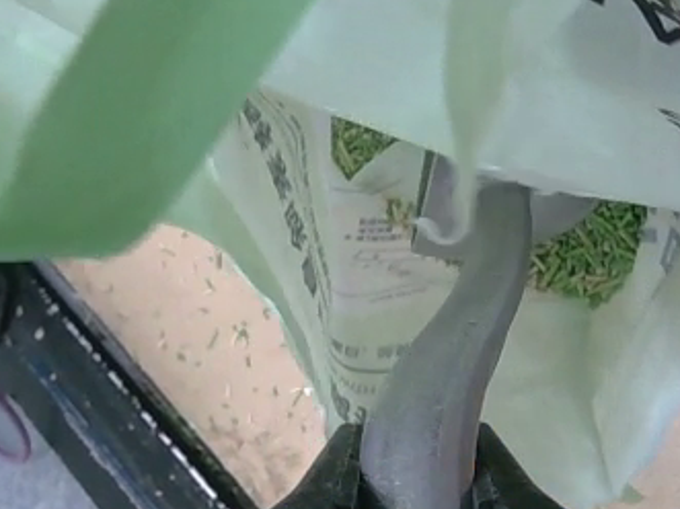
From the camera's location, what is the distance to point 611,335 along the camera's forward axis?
0.726ft

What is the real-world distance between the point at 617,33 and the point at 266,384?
1.156 ft

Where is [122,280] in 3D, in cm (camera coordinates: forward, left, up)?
(53.2, 13.7, -1.8)

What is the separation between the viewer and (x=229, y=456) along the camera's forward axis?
49.6 cm

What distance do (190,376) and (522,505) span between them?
42.8cm

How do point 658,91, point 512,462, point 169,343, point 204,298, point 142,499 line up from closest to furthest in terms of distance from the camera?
point 512,462 < point 658,91 < point 204,298 < point 169,343 < point 142,499

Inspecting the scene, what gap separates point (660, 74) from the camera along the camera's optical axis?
13.8 cm

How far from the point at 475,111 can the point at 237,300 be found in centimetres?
35.0

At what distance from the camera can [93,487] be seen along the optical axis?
1.950ft

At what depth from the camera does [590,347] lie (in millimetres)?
227

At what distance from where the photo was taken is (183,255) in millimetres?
487

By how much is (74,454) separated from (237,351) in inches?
8.15

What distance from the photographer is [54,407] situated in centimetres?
60.7

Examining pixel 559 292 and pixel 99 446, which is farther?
pixel 99 446

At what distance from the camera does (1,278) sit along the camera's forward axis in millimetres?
614

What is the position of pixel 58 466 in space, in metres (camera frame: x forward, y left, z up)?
(0.622, 0.213, -0.162)

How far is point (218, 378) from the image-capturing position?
48.8cm

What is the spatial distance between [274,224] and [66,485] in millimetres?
466

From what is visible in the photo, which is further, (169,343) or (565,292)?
(169,343)

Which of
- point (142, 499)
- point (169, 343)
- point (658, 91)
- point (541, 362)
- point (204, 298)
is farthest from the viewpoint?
point (142, 499)

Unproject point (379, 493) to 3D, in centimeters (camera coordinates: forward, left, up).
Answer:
(10.7, -0.5, -3.2)

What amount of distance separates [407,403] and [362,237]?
0.518 feet

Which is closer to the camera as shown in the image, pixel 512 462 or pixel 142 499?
pixel 512 462
